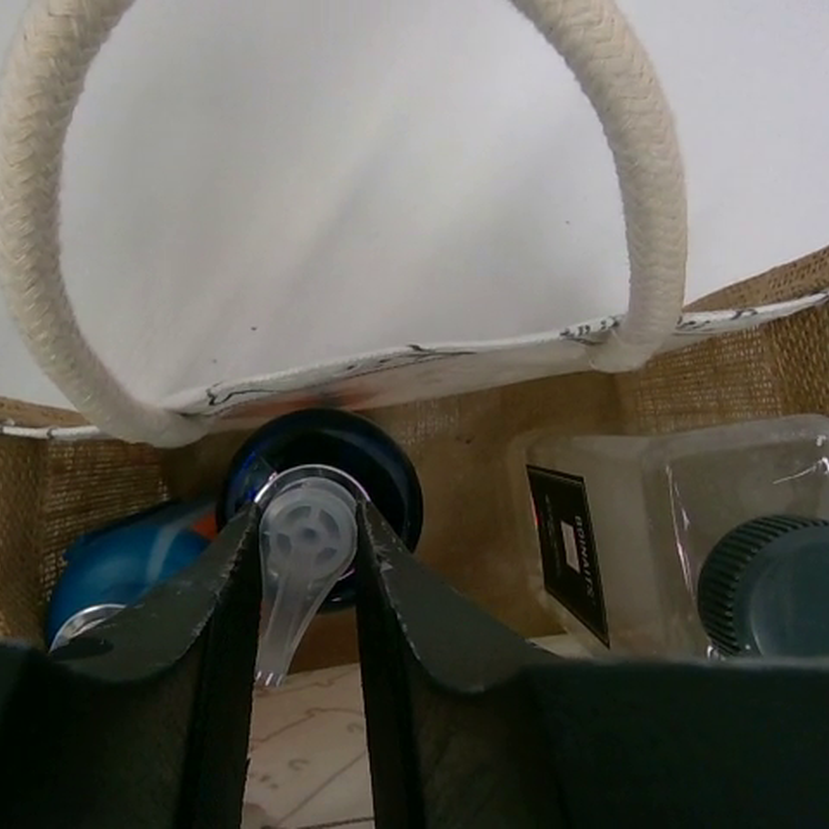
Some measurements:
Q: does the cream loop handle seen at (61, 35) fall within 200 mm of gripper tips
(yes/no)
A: Yes
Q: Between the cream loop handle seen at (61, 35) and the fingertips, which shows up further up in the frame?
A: The cream loop handle seen at (61, 35)
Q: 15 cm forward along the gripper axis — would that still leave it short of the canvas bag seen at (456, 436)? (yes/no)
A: No
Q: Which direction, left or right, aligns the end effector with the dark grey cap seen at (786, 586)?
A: Right
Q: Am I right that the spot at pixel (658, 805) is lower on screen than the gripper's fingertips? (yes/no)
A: Yes
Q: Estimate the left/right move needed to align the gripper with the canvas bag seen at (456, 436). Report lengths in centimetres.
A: 6.4 cm to the right
